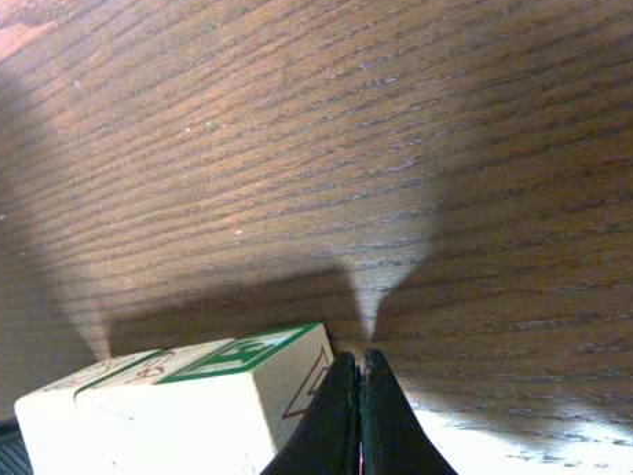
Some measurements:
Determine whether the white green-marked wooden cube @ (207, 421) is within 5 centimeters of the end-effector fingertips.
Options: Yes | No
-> Yes
